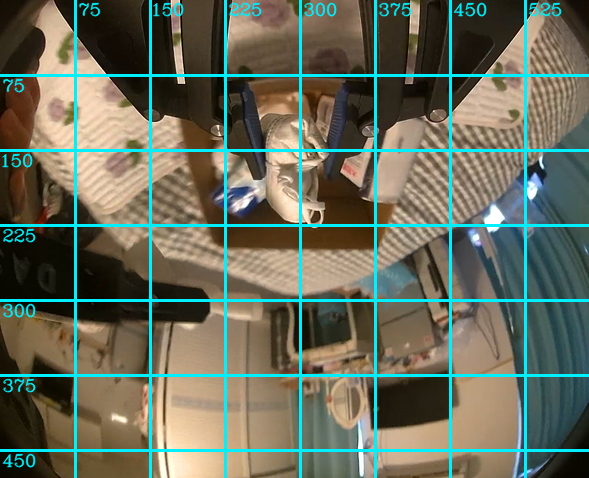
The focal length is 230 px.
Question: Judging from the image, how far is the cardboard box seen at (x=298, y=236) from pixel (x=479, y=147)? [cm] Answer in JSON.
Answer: {"estimate_cm": 30.2}

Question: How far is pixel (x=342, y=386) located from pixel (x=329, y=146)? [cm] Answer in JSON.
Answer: {"estimate_cm": 226.9}

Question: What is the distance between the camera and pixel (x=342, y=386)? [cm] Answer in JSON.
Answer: {"estimate_cm": 173.9}

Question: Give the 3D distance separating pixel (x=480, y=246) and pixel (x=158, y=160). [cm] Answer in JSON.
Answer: {"estimate_cm": 211.5}

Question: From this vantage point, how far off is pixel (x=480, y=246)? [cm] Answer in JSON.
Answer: {"estimate_cm": 144.8}

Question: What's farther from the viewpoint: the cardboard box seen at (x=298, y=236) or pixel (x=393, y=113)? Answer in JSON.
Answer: {"estimate": "cardboard box seen at (x=298, y=236)"}

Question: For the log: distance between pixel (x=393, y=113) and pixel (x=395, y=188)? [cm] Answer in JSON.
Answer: {"estimate_cm": 11.2}

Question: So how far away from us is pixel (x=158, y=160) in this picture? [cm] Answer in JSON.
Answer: {"estimate_cm": 26.8}

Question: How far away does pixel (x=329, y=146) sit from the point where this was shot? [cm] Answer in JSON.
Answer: {"estimate_cm": 10.0}

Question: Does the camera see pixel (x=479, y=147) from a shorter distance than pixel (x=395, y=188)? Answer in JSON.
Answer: {"estimate": false}

